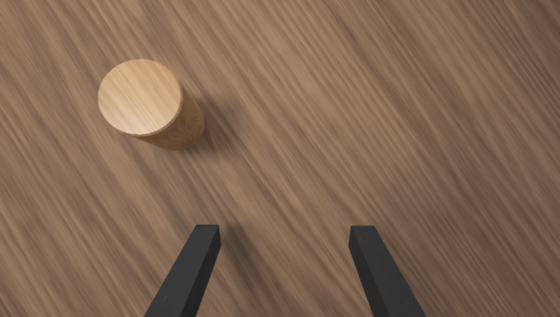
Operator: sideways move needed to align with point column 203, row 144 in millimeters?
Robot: left: 59 millimeters
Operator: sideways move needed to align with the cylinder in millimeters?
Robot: left: 67 millimeters
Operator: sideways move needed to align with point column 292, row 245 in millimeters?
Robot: right: 6 millimeters
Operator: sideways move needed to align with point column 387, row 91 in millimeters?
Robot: right: 83 millimeters
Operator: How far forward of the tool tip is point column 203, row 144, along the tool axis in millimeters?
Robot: 45 millimeters
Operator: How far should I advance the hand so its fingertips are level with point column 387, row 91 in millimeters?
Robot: 83 millimeters
